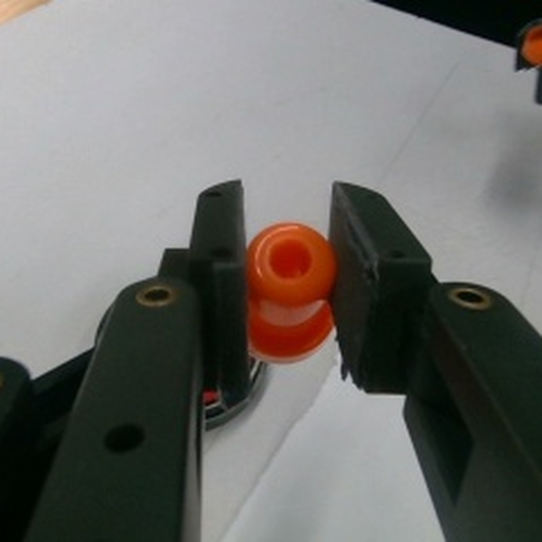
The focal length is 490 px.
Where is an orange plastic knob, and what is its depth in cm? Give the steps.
Location: (290, 260)
Edge pixels: (291, 224), (291, 362)
Size in the image = 362 − 224 = 138 px
Actual size ≈ 3.0 cm
Distance from the camera = focal length × actual size / size in the image = 490 × 3.0 / 138 = 10.7 cm
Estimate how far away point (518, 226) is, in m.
0.275
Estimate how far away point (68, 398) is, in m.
0.073
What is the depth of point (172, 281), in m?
0.080
